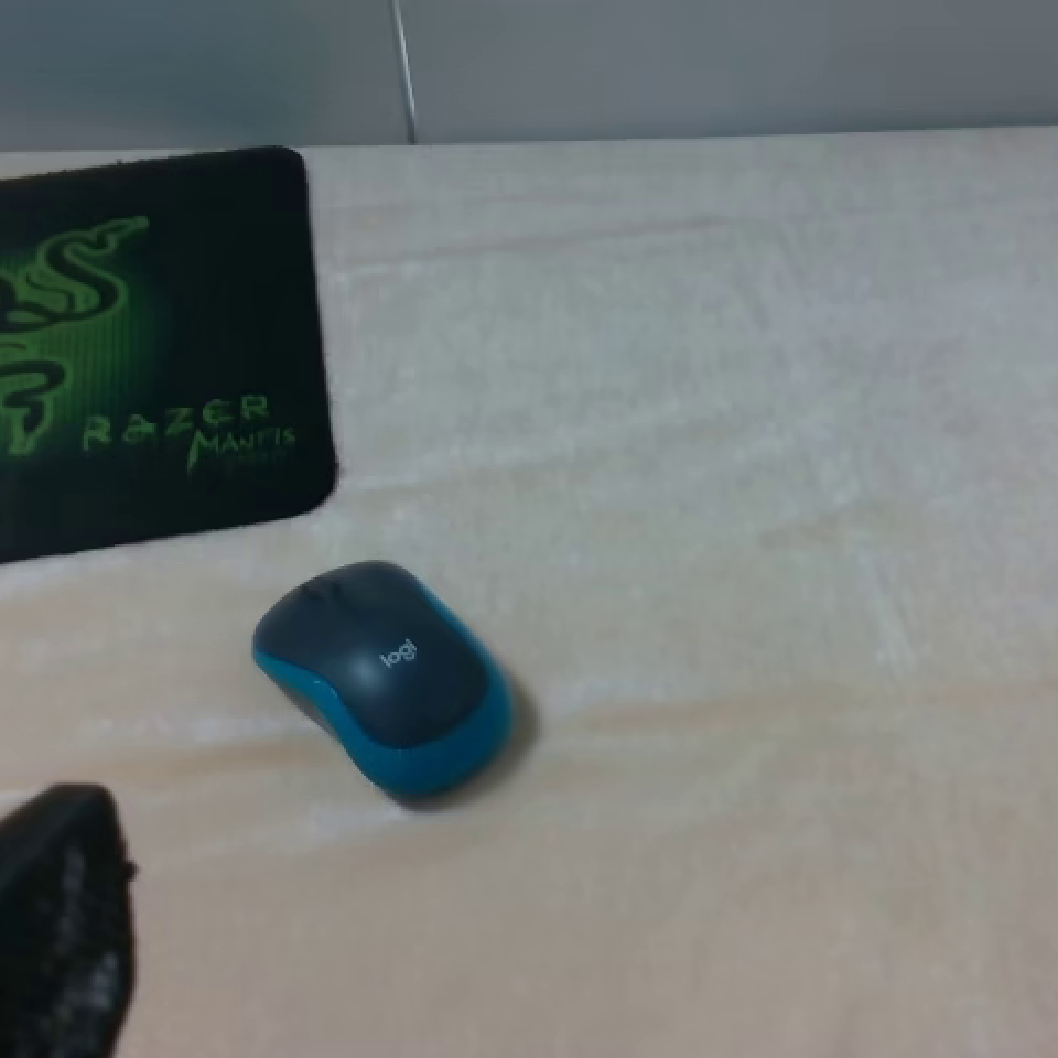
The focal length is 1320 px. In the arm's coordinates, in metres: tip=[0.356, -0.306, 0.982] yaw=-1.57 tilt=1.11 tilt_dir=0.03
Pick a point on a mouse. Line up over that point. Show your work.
Mouse: pixel (362, 644)
Going straight down, the gripper lands: below the image
Error right in the image: about -0.081 m
Error up in the image: about 0.185 m
Image right, in the arm's axes = (cos(yaw), sin(yaw)) = (cos(-1.57), sin(-1.57)) = (0.001, -1.000)
Image up, in the arm's axes = (-sin(yaw), cos(yaw)) = (1.000, 0.001)
Move = error right * image right + error up * image up = -0.081 * (0.001, -1.000) + 0.185 * (1.000, 0.001) = (0.185, 0.081) m
New position = tip + move = (0.356, -0.306) + (0.185, 0.081) = (0.541, -0.225) m
Distance to move = sqrt(0.185^2 + 0.081^2) = 0.202 m
Lined up to begin with (within 0.02 m)? 0.202 >= 0.02, so no
